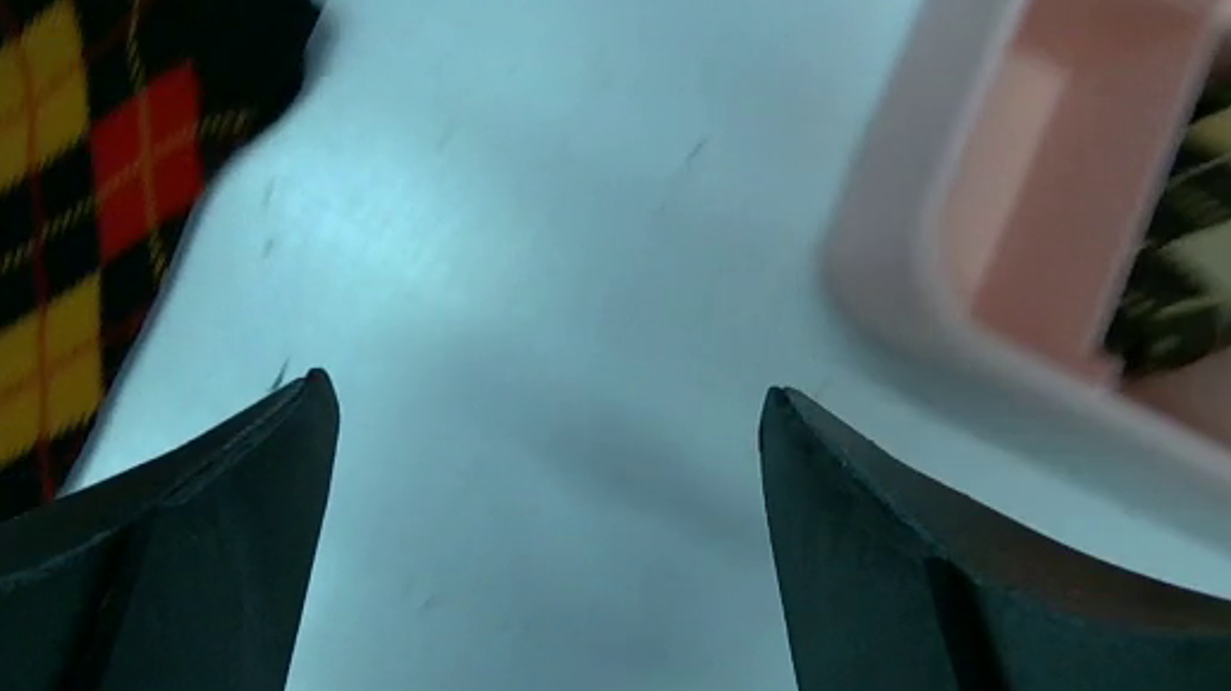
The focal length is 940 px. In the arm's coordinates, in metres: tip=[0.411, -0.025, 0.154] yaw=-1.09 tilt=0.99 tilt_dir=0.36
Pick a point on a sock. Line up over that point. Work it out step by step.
Sock: pixel (139, 13)
Spot straight below the gripper: (480, 394)
Offset right in the picture: about -0.098 m
Offset up in the picture: about 0.104 m
Picture right, in the arm's axes = (cos(yaw), sin(yaw)) = (cos(-1.09), sin(-1.09)) = (0.462, -0.887)
Picture up, in the arm's axes = (-sin(yaw), cos(yaw)) = (0.887, 0.462)
Move = offset right * picture right + offset up * picture up = -0.098 * (0.462, -0.887) + 0.104 * (0.887, 0.462) = (0.047, 0.135) m
New position = tip + move = (0.411, -0.025) + (0.047, 0.135) = (0.458, 0.110) m
Length of the move = sqrt(0.047^2 + 0.135^2) = 0.143 m
Lined up already (within 0.02 m)? 0.143 >= 0.02, so no
